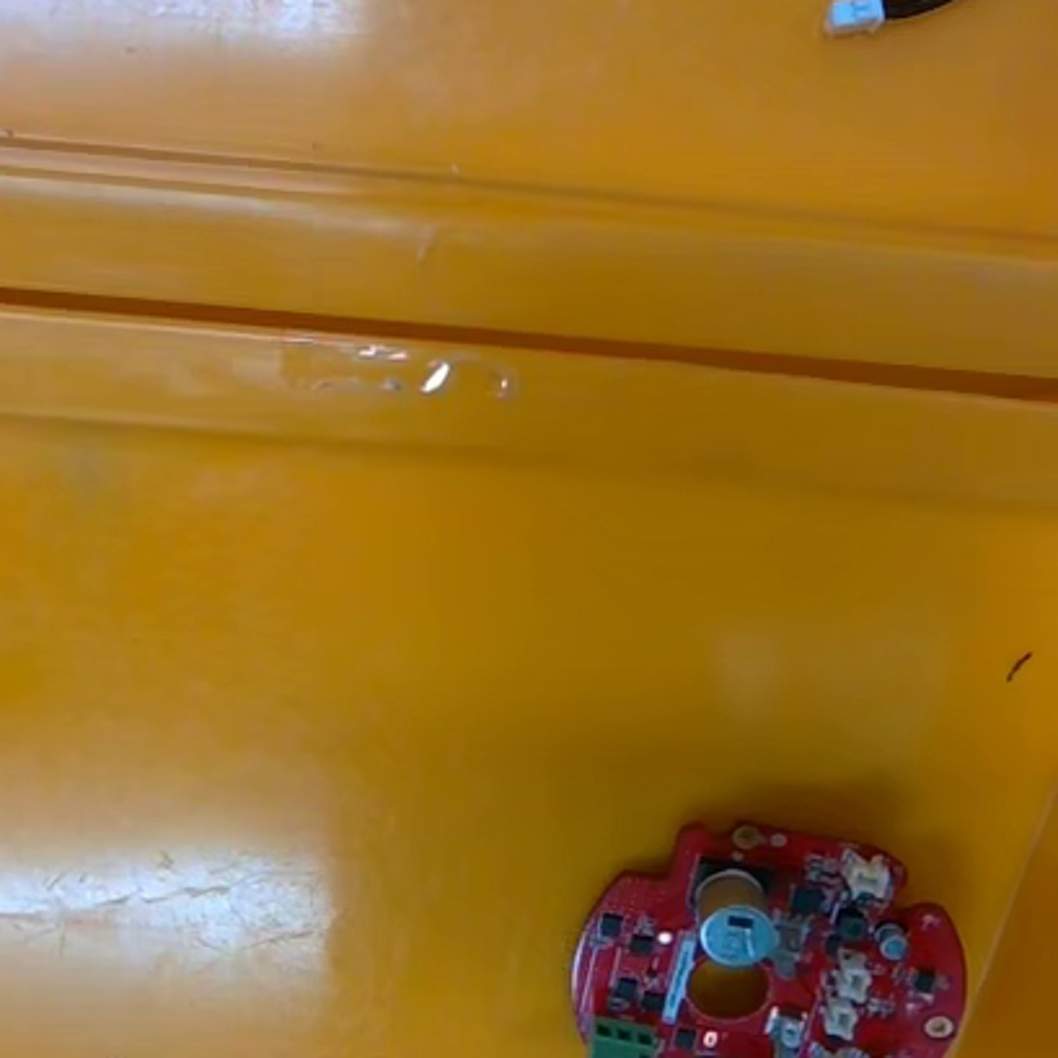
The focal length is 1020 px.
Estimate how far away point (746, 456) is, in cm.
14.3
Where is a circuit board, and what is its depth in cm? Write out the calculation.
Position in the image: (818, 976)
Edge pixels: (582, 936), (961, 1020)
Span in pixels = sqrt((961 - 582)^2 + (1020 - 936)^2) = 388 px
Physical span: about 9.1 cm
Distance from the camera = focal length * physical span / span in pixels = 1020 * 9.1 / 388 = 23.9 cm
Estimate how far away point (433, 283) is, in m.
0.135
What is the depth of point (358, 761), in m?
0.234
